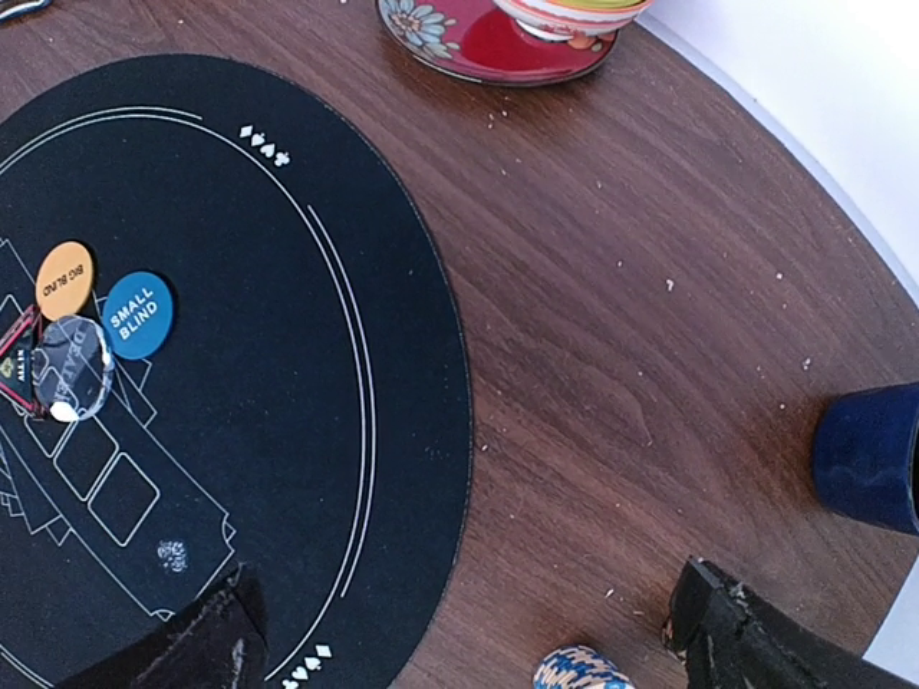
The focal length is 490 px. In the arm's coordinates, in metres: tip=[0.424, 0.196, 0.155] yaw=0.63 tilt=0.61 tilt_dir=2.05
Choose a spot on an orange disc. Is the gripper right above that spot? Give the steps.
Orange disc: at (65, 273)
Where the gripper would land: (445, 507)
Gap right in the image ≈ -0.229 m
Gap up in the image ≈ 0.120 m
Image right, in the arm's axes = (cos(yaw), sin(yaw)) = (cos(0.63), sin(0.63)) = (0.808, 0.589)
Image up, in the arm's axes = (-sin(yaw), cos(yaw)) = (-0.589, 0.808)
Move = gap right * image right + gap up * image up = -0.229 * (0.808, 0.589) + 0.120 * (-0.589, 0.808) = (-0.256, -0.038) m
Goal = tip + move = (0.424, 0.196) + (-0.256, -0.038) = (0.168, 0.158) m
Length of the move = sqrt((-0.256)^2 + (-0.038)^2) = 0.259 m
Lined up (within 0.02 m)? 0.259 >= 0.02, so no
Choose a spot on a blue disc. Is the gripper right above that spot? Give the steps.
Blue disc: at (138, 305)
Where the gripper would land: (445, 507)
Gap right in the image ≈ -0.168 m
Gap up in the image ≈ 0.099 m
Image right, in the arm's axes = (cos(yaw), sin(yaw)) = (cos(0.63), sin(0.63)) = (0.808, 0.589)
Image up, in the arm's axes = (-sin(yaw), cos(yaw)) = (-0.589, 0.808)
Move = gap right * image right + gap up * image up = -0.168 * (0.808, 0.589) + 0.099 * (-0.589, 0.808) = (-0.194, -0.019) m
Goal = tip + move = (0.424, 0.196) + (-0.194, -0.019) = (0.230, 0.177) m
Length of the move = sqrt((-0.194)^2 + (-0.019)^2) = 0.195 m
Lined up (within 0.02 m)? 0.195 >= 0.02, so no
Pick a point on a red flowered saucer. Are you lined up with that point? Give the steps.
Red flowered saucer: at (467, 39)
Where the gripper would land: (445, 507)
Gap right in the image ≈ 0.013 m
Gap up in the image ≈ 0.268 m
Image right, in the arm's axes = (cos(yaw), sin(yaw)) = (cos(0.63), sin(0.63)) = (0.808, 0.589)
Image up, in the arm's axes = (-sin(yaw), cos(yaw)) = (-0.589, 0.808)
Move = gap right * image right + gap up * image up = 0.013 * (0.808, 0.589) + 0.268 * (-0.589, 0.808) = (-0.147, 0.224) m
Goal = tip + move = (0.424, 0.196) + (-0.147, 0.224) = (0.277, 0.420) m
Length of the move = sqrt((-0.147)^2 + 0.224^2) = 0.268 m
Lined up (within 0.02 m)? 0.268 >= 0.02, so no
